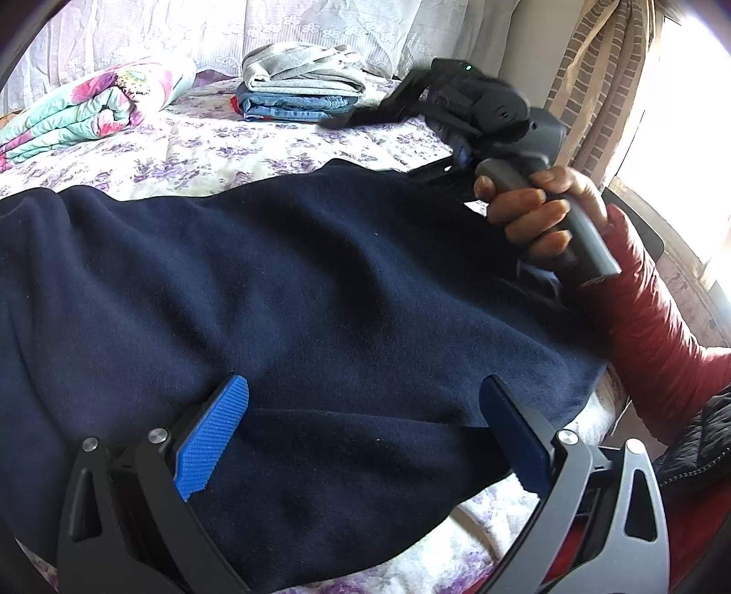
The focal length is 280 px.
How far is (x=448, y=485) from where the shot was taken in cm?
7.6

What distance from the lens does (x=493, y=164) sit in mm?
160

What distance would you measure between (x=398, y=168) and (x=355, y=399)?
349 millimetres

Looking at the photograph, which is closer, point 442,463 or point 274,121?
point 442,463

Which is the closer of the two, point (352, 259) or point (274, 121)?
point (352, 259)

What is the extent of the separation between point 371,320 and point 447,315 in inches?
1.60

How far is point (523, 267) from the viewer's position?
0.586 feet

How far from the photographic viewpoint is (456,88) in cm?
13.0

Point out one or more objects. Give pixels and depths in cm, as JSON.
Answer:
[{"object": "flowered bed", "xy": [219, 146], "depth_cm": 28.3}, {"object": "navy pants", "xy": [292, 292], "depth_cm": 12.5}]

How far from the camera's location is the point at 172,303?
8.8cm

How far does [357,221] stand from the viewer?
0.147m

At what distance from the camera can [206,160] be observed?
248 millimetres

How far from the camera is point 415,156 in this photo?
1.533 ft

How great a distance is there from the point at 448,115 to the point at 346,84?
0.412m

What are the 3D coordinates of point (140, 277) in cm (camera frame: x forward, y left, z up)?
(8.1, 8.3, 0.9)

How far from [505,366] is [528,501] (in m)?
0.079

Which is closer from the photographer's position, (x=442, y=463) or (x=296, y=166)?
(x=442, y=463)

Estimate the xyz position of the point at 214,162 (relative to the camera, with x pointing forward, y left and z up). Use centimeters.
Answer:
(24.9, 16.0, 15.0)
